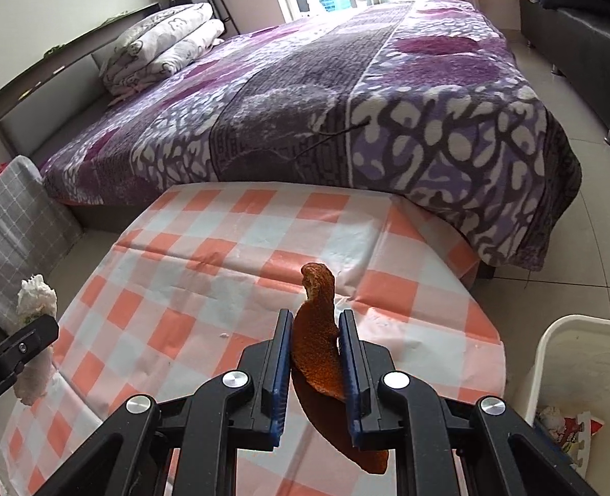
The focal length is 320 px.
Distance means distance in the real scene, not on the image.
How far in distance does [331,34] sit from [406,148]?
72.2cm

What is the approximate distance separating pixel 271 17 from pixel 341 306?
8.625 feet

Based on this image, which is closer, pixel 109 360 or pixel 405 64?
pixel 109 360

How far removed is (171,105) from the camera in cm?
74.9

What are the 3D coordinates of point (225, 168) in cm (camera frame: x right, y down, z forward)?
(-14.2, -14.1, 54.2)

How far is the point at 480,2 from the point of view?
1.39 meters

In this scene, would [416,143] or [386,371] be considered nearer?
[386,371]

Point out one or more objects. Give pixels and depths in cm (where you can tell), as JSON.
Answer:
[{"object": "table", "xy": [195, 297], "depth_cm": 36.4}, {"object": "wrapper", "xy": [34, 303]}, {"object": "curled orange peel", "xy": [318, 333], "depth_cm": 10.7}]

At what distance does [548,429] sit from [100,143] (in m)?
1.32

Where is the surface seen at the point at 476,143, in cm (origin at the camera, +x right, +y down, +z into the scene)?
(21.2, -12.9, 33.5)

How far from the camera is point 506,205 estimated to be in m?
0.33

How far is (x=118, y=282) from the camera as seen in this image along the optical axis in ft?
1.43

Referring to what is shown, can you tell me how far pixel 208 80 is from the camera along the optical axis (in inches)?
33.61

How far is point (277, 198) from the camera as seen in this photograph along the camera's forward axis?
451mm

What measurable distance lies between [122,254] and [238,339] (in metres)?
0.31

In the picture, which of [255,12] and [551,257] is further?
[255,12]

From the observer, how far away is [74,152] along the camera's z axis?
0.98 metres

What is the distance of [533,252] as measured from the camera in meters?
0.37
